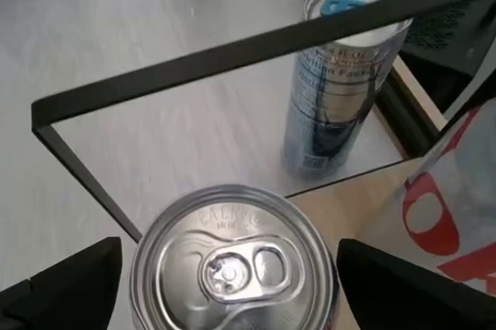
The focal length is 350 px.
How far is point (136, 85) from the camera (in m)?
0.11
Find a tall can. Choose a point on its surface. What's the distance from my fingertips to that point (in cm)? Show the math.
Where the fingertips would meet: at (234, 253), depth ≈ 10.9 cm
Tall can: at (234, 281), depth ≈ 9.5 cm
Ahead = object depth - fingertip depth = 9.5 - 10.9 = -1.4 cm
Right of the fingertips ≈ -0.1 cm
Down from the fingertips ≈ 0.5 cm
Straight-line distance = √(ahead² + right² + down²) = √((-1.4)² + (-0.1)² + 0.5²) = 1.5 cm
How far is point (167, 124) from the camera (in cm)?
33.4
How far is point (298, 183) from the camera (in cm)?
28.7
